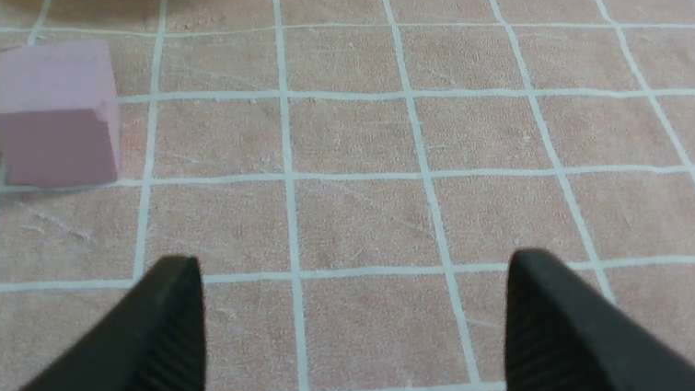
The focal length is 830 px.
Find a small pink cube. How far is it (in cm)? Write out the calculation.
Pixel: (54, 100)
Endpoints: (49, 43), (63, 186)
Apparent span = √((63 − 49)² + (186 − 43)²) = 144 px
True span ≈ 4.8 cm
Distance = focal length × true span ÷ apparent span = 830 × 4.8 ÷ 144 = 27.7 cm
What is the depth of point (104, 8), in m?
0.35
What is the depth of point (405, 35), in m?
0.35
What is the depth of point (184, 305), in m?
0.10
